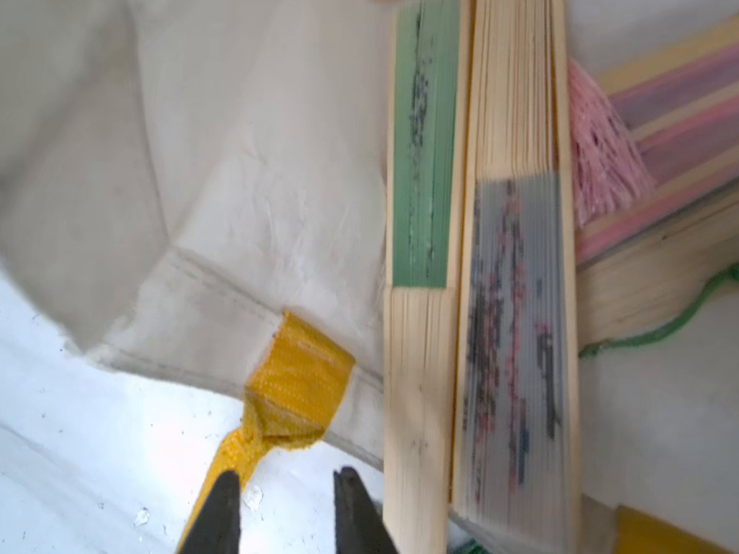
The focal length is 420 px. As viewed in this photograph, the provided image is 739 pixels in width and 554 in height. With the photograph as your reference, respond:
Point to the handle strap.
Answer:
(243,454)

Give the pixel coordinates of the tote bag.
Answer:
[224,174]

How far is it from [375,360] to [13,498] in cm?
17.7

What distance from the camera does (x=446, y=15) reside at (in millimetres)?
137

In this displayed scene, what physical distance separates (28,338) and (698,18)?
0.945 feet

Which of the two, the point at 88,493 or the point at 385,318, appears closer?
the point at 385,318

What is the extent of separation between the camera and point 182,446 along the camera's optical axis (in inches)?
6.82

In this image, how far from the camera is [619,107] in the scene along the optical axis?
0.148 m

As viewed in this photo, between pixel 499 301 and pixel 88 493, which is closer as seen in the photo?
pixel 499 301

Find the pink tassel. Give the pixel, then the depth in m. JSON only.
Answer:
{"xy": [603, 160], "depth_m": 0.144}

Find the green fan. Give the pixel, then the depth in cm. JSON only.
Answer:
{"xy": [426, 142], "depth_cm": 13.8}

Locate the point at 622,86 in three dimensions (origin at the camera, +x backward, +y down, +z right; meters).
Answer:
(-0.148, -0.057, 0.079)

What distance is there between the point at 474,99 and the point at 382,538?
0.373ft

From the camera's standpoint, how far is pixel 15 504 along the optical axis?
16.7cm

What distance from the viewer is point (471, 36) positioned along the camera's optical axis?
5.33 inches

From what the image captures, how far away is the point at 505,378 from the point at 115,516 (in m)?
0.169

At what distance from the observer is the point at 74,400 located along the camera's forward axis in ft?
0.569

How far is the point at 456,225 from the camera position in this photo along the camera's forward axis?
0.443ft

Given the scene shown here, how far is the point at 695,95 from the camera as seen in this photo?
145mm

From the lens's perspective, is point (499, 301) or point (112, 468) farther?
point (112, 468)

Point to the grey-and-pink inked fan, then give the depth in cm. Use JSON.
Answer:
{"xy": [513, 346], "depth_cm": 12.7}

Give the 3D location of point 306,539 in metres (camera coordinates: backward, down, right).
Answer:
(-0.171, 0.099, -0.027)
